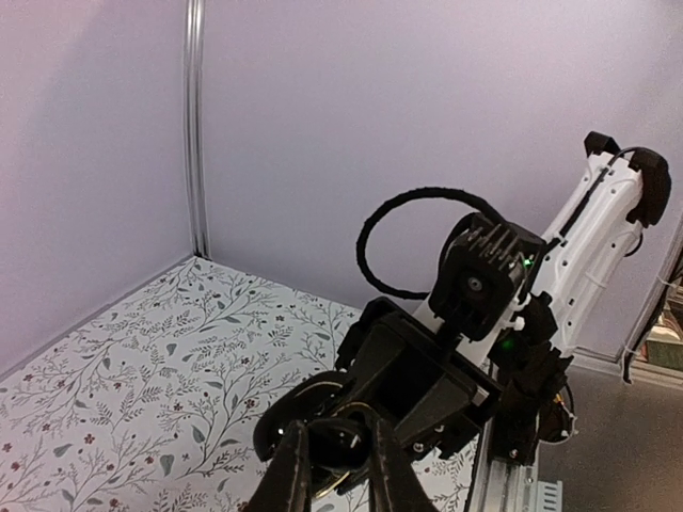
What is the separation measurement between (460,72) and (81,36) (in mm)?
661

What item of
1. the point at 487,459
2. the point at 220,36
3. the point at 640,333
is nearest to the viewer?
the point at 487,459

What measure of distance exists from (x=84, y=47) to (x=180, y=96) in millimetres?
271

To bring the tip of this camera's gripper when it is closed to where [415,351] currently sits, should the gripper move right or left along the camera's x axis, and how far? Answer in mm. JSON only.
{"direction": "right", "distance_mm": 41}

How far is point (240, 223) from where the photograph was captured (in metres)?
0.84

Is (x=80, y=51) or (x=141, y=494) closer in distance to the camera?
(x=141, y=494)

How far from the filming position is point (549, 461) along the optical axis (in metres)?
0.40

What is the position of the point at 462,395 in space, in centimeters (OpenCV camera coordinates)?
(6.3, 7.3, 16.9)

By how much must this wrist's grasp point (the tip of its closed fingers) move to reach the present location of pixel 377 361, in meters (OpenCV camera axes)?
(0.019, 0.003, 0.084)

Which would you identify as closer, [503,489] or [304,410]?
[304,410]

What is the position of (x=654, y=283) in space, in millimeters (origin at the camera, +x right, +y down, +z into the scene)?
(583, 59, 496)

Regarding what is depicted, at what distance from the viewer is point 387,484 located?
0.207 feet

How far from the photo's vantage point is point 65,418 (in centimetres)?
38.9

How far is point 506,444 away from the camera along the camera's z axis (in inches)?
16.50

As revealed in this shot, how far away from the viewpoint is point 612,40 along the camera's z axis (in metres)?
0.40

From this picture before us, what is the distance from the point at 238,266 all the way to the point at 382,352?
76.3cm

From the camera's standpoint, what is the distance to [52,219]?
1.657 feet

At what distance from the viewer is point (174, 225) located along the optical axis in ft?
2.66

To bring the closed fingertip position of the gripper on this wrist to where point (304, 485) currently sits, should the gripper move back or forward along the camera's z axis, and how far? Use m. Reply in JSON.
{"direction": "back", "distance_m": 0.030}

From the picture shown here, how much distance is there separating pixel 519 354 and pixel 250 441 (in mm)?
346

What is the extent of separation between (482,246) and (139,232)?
75.3cm

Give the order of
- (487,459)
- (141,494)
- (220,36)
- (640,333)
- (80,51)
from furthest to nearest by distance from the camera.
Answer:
1. (220,36)
2. (640,333)
3. (80,51)
4. (487,459)
5. (141,494)

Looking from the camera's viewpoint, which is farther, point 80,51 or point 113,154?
point 113,154

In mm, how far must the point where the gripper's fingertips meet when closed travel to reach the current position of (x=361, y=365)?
82

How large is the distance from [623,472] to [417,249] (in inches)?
21.35

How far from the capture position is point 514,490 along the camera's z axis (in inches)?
14.22

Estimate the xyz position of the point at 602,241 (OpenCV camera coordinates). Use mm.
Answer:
(284, -11, 323)
